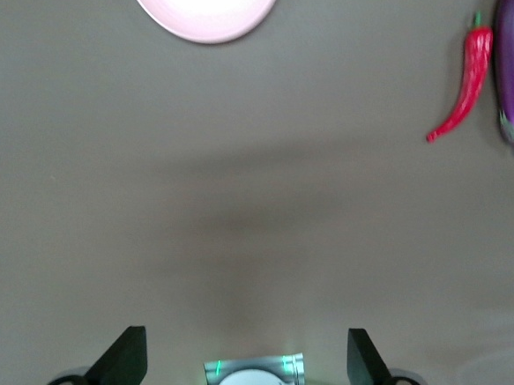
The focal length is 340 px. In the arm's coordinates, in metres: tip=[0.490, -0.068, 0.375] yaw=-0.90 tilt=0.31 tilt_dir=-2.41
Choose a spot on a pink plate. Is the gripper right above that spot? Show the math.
Pink plate: at (199, 16)
Spot straight below the gripper: (257, 149)
Offset right in the picture ≈ -0.068 m
Offset up in the picture ≈ 0.179 m
Picture right, in the arm's axes = (cos(yaw), sin(yaw)) = (cos(-0.90), sin(-0.90)) = (0.622, -0.783)
Picture up, in the arm's axes = (-sin(yaw), cos(yaw)) = (0.783, 0.622)
Move = offset right × picture right + offset up × picture up = -0.068 × (0.622, -0.783) + 0.179 × (0.783, 0.622) = (0.098, 0.165) m
Target = tip + move = (0.490, -0.068) + (0.098, 0.165) = (0.588, 0.097) m
Distance to move = √(0.098² + 0.165²) = 0.192 m
Lined up (within 0.02 m)? 0.192 ≥ 0.02, so no
